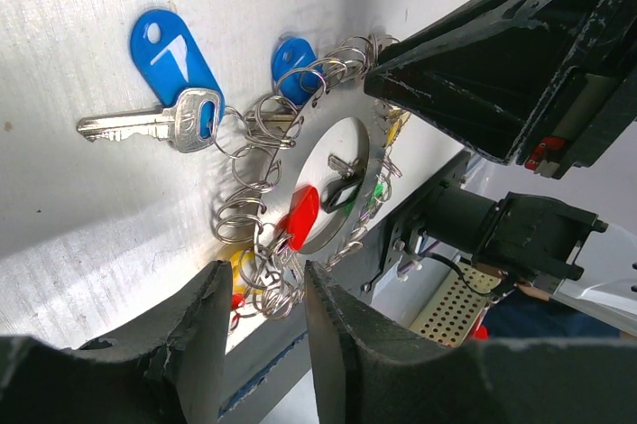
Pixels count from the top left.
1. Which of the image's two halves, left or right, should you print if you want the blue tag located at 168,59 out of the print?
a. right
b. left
a
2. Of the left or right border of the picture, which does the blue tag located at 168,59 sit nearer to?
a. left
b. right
a
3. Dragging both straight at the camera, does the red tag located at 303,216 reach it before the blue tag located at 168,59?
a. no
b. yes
a
